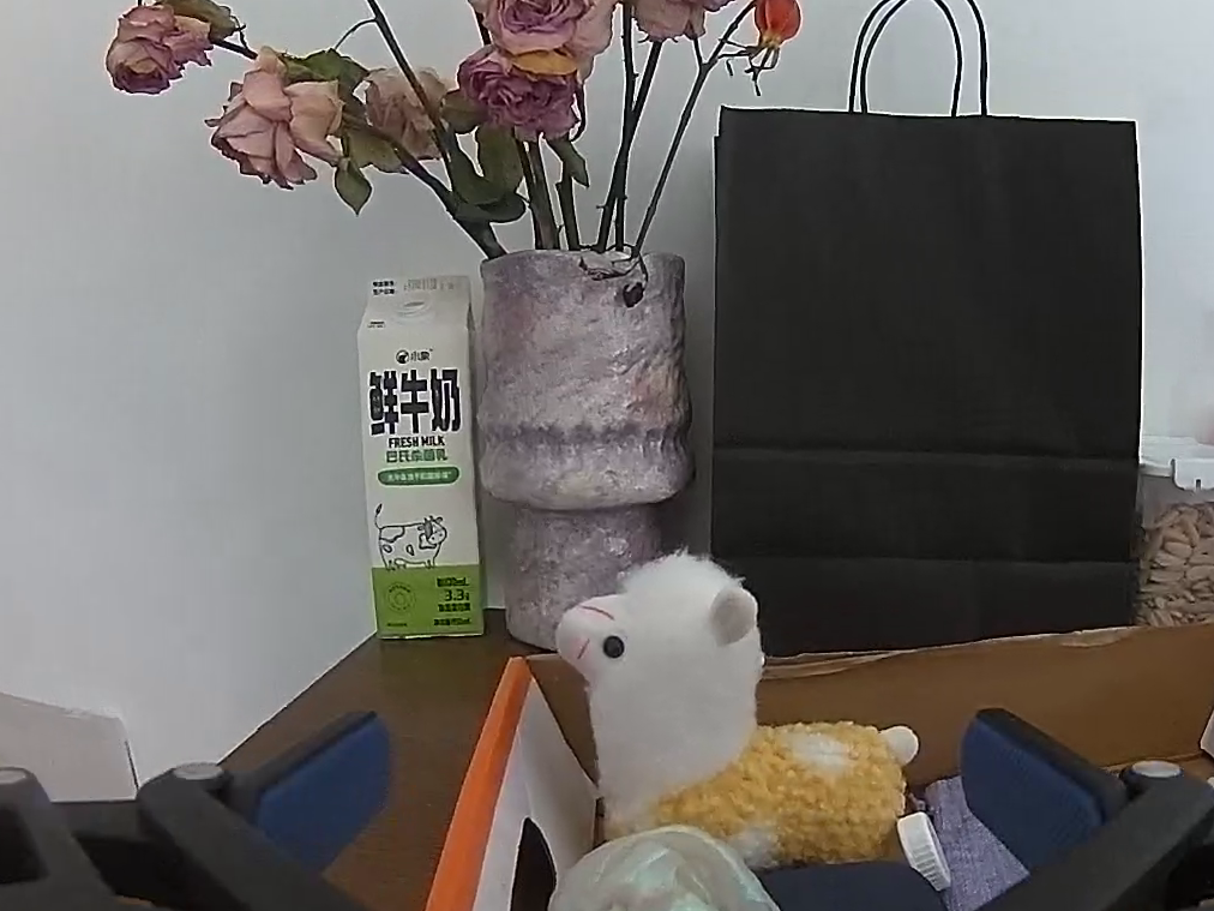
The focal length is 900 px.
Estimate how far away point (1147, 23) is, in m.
0.53
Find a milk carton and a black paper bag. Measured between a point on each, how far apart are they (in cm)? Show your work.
Milk carton: pixel (415, 334), depth ≈ 53.5 cm
Black paper bag: pixel (927, 286), depth ≈ 48.7 cm
Offset in the image plane ≈ 30.5 cm
Depth offset = 53.5 - 48.7 = 4.8 cm
Straight-line distance = √(offset in the image plane² + depth offset²) = √(30.5² + 4.8²) = 30.9 cm
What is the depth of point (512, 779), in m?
0.26
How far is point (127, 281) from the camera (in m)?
0.65
